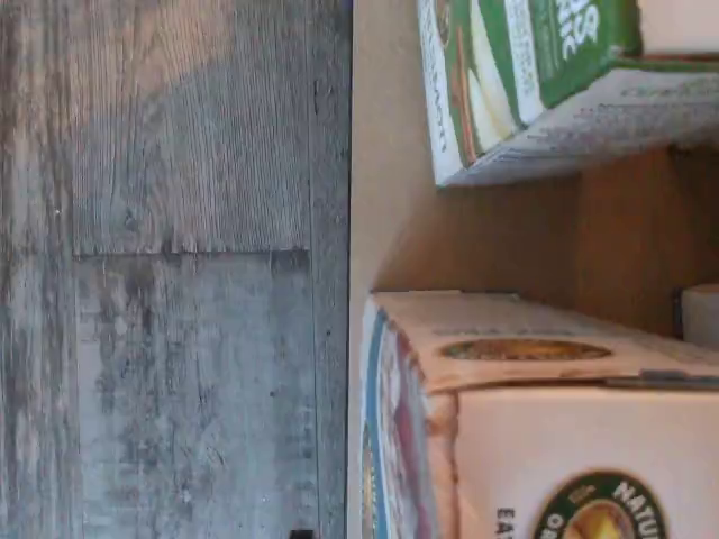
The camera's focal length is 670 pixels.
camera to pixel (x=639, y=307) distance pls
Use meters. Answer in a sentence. The depth of pixel (x=639, y=307) is 0.297 meters.
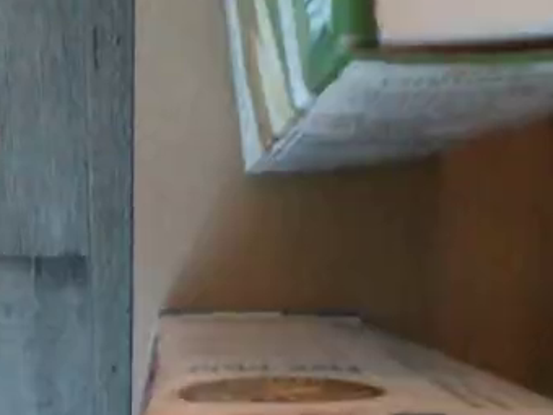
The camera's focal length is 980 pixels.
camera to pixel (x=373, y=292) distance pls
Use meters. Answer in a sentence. The depth of pixel (x=373, y=292) is 0.319 meters.
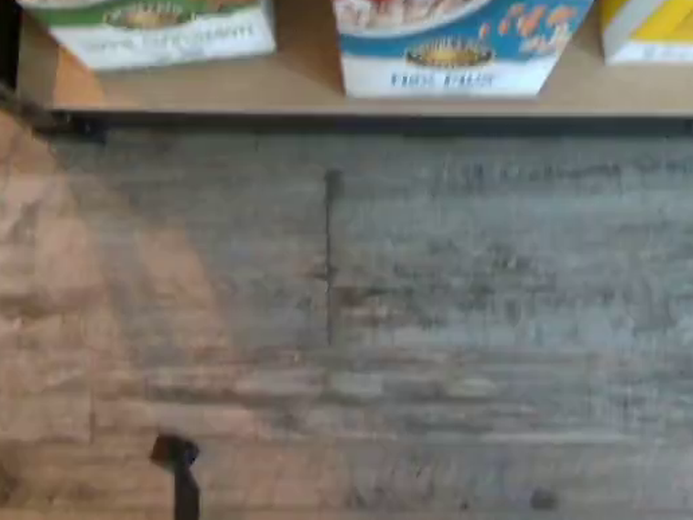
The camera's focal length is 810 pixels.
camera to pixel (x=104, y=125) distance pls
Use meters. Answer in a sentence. The depth of pixel (x=104, y=125) is 0.599 meters.
